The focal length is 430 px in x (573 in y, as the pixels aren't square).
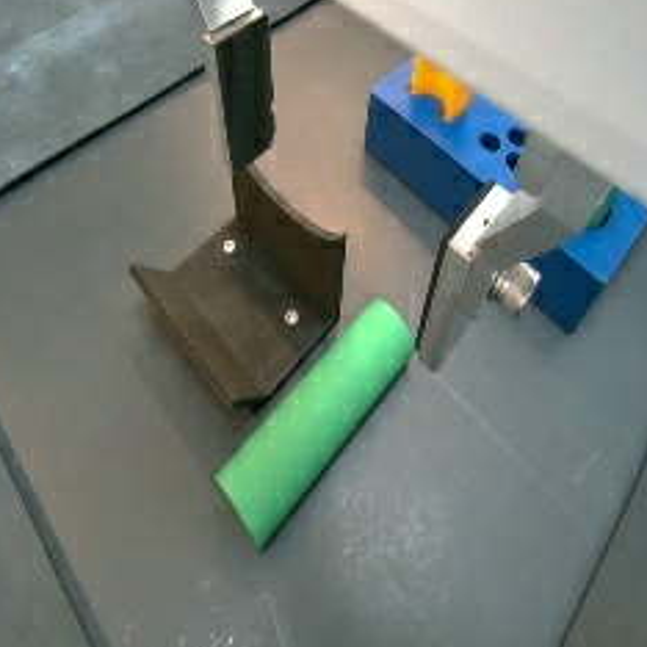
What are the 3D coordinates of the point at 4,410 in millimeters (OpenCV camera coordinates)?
(-229, 47, 302)

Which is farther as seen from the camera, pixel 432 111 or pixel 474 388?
pixel 432 111

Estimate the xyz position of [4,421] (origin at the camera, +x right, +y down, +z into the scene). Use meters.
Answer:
(-0.227, 0.052, 0.298)

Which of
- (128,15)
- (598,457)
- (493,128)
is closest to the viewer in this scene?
(598,457)

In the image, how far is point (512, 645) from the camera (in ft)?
0.828

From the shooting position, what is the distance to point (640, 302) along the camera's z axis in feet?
1.190

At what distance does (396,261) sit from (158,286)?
7.66 inches

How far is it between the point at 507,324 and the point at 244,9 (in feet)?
0.922

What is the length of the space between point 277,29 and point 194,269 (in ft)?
0.987

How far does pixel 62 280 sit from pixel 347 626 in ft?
0.979

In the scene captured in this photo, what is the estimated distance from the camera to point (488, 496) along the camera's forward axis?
0.289 m

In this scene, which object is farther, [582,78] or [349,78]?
[349,78]

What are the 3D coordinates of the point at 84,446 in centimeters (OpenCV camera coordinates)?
(-16.5, 6.4, 29.3)

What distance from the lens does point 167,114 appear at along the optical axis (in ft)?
1.472

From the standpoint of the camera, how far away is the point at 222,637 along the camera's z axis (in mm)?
249

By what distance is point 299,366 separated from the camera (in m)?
0.326

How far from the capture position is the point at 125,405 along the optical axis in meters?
0.307

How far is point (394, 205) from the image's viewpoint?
1.316 feet

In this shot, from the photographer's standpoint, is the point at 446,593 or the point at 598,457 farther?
the point at 598,457

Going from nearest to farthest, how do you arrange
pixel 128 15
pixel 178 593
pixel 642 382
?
pixel 178 593 < pixel 642 382 < pixel 128 15

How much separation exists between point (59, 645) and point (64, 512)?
0.214ft

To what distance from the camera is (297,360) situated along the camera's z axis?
320mm
